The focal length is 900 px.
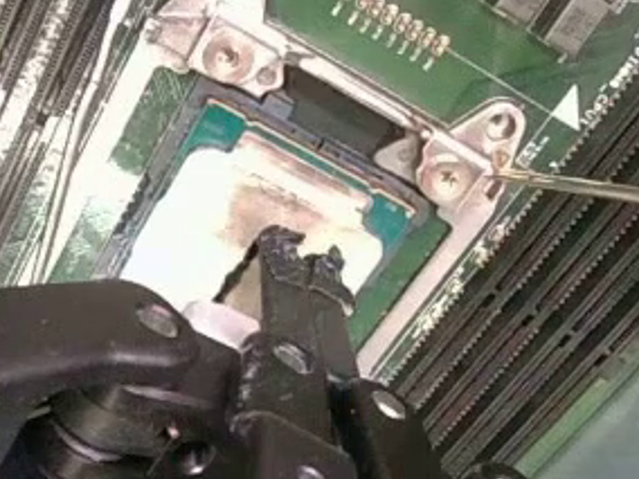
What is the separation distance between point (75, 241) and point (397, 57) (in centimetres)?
7.0

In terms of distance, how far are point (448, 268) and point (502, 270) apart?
0.01 meters

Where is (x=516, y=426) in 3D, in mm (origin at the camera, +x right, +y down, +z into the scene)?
(45, 43, 206)

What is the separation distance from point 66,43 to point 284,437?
3.69 inches

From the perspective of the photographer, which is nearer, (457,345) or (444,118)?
(444,118)

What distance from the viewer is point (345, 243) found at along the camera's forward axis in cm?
17.4

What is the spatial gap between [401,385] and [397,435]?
0.257 ft

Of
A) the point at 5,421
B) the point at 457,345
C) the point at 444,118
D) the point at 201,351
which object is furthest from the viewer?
the point at 457,345

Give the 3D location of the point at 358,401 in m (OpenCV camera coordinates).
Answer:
(0.005, 0.023, 0.125)

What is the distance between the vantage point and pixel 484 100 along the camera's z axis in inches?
6.78

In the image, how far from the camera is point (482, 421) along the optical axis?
0.668 ft

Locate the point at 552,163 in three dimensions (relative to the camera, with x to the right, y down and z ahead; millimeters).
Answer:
(44, -14, 179)

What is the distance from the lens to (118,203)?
0.563ft

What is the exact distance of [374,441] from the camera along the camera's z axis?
11.4cm

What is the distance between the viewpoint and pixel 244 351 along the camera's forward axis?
0.12 metres

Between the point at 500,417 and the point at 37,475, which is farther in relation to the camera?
the point at 500,417

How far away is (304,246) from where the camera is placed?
0.571ft

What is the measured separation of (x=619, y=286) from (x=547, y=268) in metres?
0.02

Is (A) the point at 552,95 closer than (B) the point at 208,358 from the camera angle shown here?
No

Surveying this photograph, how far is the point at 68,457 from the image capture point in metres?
0.10

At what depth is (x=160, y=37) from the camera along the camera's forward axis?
159mm

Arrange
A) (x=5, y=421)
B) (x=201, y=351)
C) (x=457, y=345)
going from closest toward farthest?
(x=5, y=421) → (x=201, y=351) → (x=457, y=345)

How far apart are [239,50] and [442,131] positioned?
4.0 centimetres
